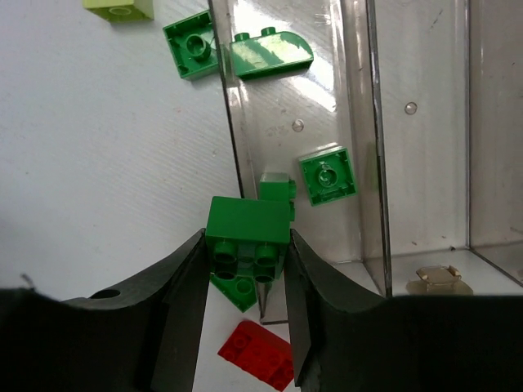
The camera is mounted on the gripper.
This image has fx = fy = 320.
### Is the separation between the rounded green brick at <268, 57> and the tool tip below 80 mm?
no

### What's the sideways correction so the jaws line up with the small crumpled scrap at <437, 278>? Report lengths in millimetres. Positive means right.
+123

### what depth is the dark green brick at <247, 222> at
Report lengths in millimetres.
120

### What's the approach distance from the fingertips to the small crumpled scrap at <437, 278>? Report lengths in millimetres.
13

